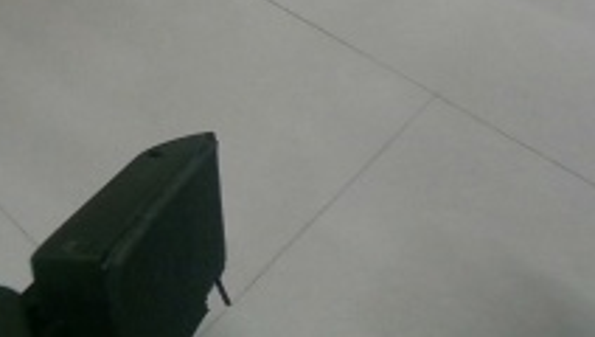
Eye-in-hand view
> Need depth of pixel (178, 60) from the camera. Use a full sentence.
In this image, the depth of pixel (178, 60) is roughly 0.183 m.
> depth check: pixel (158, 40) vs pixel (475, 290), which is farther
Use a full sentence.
Between pixel (158, 40) and pixel (475, 290), the object deeper in the scene is pixel (158, 40).
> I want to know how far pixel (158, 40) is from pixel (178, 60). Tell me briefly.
Straight-line distance, pixel (158, 40) to pixel (178, 60): 0.011 m.
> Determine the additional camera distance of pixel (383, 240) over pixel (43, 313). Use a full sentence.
Along the optical axis, pixel (383, 240) is offset behind pixel (43, 313) by 0.070 m.
